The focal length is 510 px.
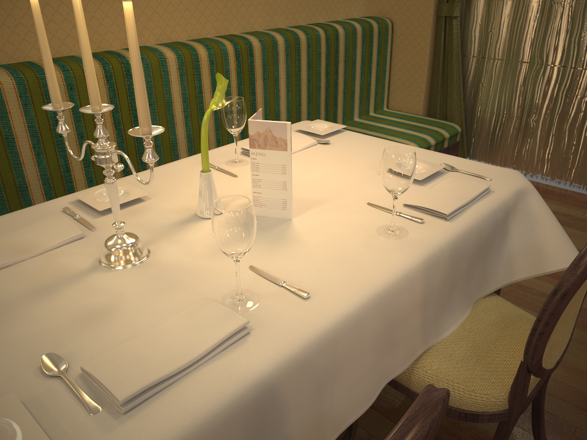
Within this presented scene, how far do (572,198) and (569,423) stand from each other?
1997mm

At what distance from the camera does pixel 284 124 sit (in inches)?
50.8

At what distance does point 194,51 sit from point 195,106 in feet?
0.91

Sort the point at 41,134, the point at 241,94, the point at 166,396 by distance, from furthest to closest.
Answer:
the point at 241,94 → the point at 41,134 → the point at 166,396

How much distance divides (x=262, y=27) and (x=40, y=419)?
107 inches

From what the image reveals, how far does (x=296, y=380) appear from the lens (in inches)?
37.2

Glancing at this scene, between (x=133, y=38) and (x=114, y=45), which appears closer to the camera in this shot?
(x=133, y=38)

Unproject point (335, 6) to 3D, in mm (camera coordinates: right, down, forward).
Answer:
(284, -1462, 3471)

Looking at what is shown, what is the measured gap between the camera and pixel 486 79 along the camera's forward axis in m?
3.60

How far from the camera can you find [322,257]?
1223mm

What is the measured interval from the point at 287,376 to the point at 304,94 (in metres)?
2.56

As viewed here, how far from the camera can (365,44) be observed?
3.55 m

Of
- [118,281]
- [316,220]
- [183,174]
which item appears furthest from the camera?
[183,174]

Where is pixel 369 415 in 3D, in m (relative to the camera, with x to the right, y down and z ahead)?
(0.26, 0.67, 1.74)

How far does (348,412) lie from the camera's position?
109 cm

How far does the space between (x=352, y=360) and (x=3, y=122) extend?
172 cm

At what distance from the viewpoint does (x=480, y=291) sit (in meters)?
1.51

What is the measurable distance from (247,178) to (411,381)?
805 millimetres

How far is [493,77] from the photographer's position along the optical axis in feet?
11.7

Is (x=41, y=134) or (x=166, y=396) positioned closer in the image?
(x=166, y=396)

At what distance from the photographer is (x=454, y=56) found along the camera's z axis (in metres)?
3.55

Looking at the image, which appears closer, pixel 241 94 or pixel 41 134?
pixel 41 134

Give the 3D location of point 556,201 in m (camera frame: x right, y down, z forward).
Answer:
(1.69, -0.12, 3.25)
